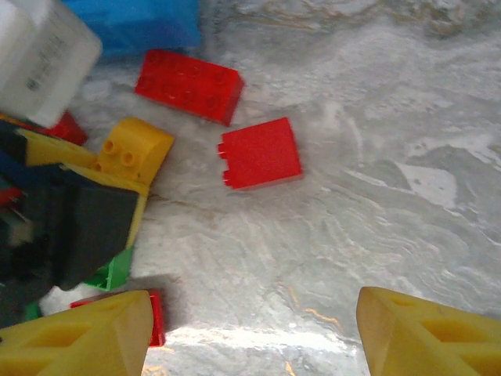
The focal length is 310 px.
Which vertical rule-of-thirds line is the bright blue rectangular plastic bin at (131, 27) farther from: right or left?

Right

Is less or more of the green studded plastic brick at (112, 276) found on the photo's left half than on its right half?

More

